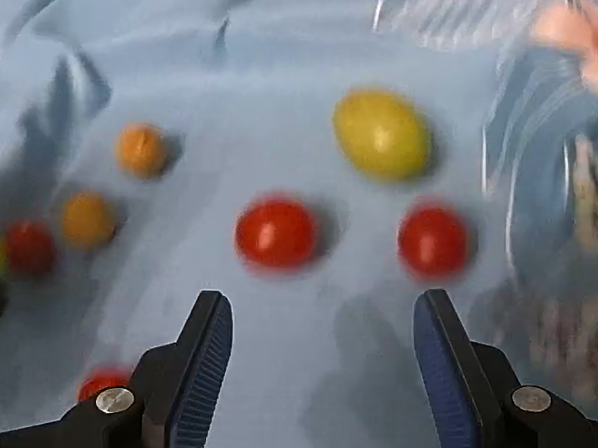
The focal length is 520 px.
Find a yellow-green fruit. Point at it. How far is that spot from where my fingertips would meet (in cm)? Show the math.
Where the fingertips would meet: pixel (331, 312), depth ~ 12.9 cm
Yellow-green fruit: pixel (382, 135), depth ~ 20.1 cm
Ahead = object depth - fingertip depth = 20.1 - 12.9 = 7.2 cm
Right of the fingertips ~ 2.1 cm
Down from the fingertips ~ -5.1 cm
Straight-line distance = sqrt(ahead**2 + right**2 + down**2) = sqrt(7.2**2 + 2.1**2 + (-5.1)**2) = 9.1 cm
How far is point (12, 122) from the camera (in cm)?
25.7
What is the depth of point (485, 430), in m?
0.071
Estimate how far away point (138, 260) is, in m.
0.220
